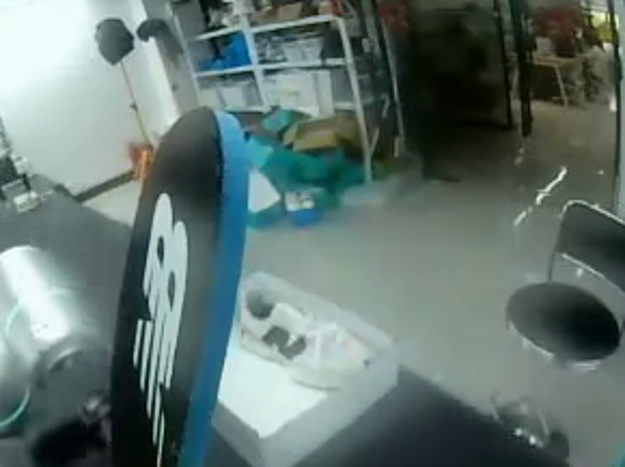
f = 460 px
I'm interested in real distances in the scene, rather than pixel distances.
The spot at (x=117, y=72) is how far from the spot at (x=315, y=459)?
4.90 m
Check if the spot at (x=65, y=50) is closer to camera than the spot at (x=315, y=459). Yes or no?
no
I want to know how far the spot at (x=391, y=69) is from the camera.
3.46 m
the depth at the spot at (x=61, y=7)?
3.91 m
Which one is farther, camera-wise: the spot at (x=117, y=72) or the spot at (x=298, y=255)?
the spot at (x=117, y=72)
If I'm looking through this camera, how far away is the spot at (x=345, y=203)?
3.56 m
